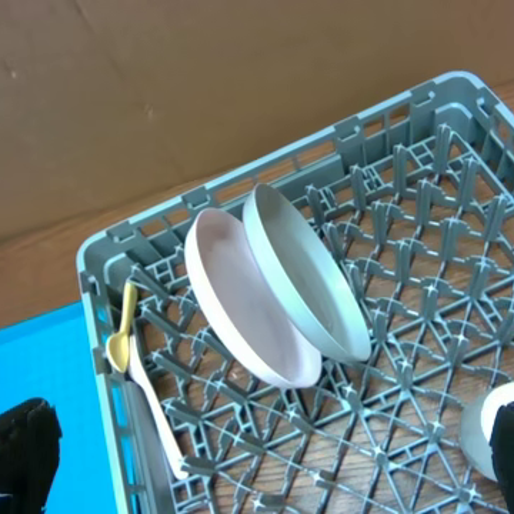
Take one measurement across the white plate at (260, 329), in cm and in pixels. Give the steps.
Physical size ≈ 15.6 cm
Edges: (194, 222), (293, 387)
Size in the image = sqrt((293 - 194)^2 + (387 - 222)^2) = 192 px
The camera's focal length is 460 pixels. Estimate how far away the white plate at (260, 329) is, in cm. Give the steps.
Depth = focal length * physical size / size in the image = 460 * 15.6 / 192 = 37.4 cm
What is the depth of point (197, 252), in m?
0.358
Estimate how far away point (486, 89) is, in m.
0.496
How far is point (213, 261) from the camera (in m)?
0.387
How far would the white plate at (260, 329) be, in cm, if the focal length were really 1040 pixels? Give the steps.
Depth = focal length * physical size / size in the image = 1040 * 15.6 / 192 = 84.5 cm
